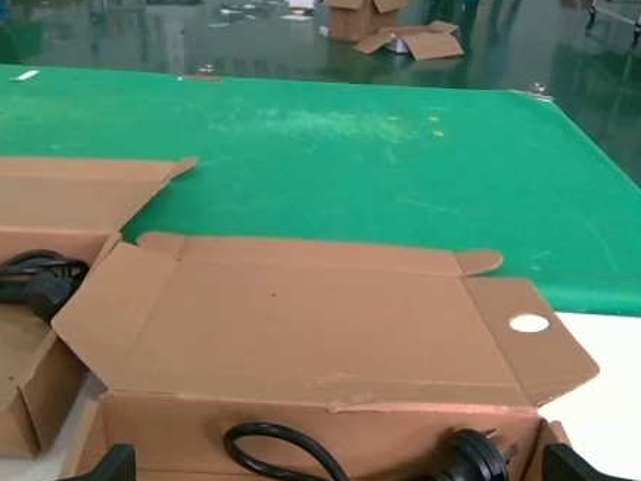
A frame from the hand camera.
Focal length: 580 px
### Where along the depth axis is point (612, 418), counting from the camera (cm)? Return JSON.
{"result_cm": 37.9}

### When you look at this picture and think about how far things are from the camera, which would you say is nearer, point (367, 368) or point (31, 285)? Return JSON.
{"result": "point (367, 368)"}

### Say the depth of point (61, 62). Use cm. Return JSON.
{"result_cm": 319.9}

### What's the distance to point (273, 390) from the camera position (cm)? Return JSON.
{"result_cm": 31.9}

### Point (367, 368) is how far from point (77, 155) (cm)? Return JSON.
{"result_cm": 47.7}

